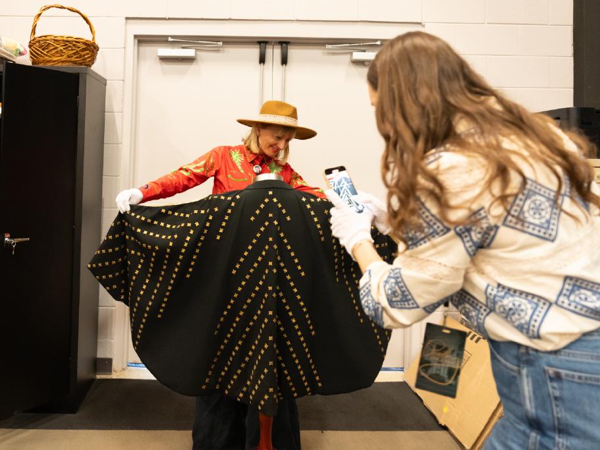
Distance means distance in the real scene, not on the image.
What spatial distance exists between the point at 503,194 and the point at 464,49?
2383 mm

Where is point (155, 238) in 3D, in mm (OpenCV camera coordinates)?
(-477, 43, 1717)

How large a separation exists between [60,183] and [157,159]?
66cm

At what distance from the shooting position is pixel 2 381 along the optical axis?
6.95 feet

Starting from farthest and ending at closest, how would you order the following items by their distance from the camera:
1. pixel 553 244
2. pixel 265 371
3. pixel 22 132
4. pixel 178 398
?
1. pixel 178 398
2. pixel 22 132
3. pixel 265 371
4. pixel 553 244

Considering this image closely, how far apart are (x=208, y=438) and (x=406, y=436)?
86 centimetres

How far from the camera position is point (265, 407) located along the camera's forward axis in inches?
63.1

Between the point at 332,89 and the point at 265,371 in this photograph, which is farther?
the point at 332,89

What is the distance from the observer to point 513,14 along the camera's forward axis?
2860 millimetres

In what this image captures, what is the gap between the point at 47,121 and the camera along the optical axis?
227 centimetres

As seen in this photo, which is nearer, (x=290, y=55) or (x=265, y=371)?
(x=265, y=371)

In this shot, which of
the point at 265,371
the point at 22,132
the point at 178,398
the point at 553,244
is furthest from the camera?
the point at 178,398

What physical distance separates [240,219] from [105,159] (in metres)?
1.45

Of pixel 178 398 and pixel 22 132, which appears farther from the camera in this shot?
pixel 178 398

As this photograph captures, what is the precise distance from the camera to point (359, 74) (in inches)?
116

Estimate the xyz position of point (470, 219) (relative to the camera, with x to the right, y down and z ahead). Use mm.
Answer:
(251, -8, 763)

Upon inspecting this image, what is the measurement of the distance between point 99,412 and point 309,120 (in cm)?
184

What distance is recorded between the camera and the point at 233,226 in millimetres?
1697

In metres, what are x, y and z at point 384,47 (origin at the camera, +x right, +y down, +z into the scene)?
(0.15, -0.31, 0.90)

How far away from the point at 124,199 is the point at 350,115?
156 cm

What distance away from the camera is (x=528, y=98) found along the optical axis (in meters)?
2.86

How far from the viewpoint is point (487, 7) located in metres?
2.85

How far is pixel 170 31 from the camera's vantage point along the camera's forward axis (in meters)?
2.84
